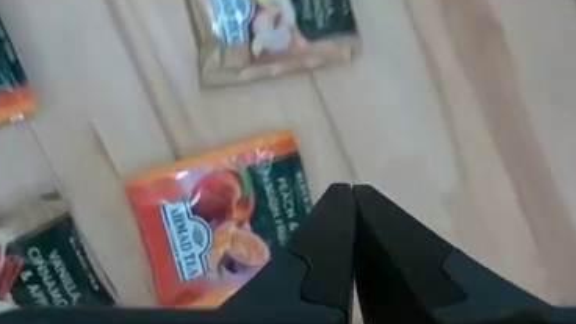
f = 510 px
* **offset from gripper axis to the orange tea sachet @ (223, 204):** left 1.8 inches, down 2.3 inches
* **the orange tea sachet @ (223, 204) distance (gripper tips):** 4.8 inches
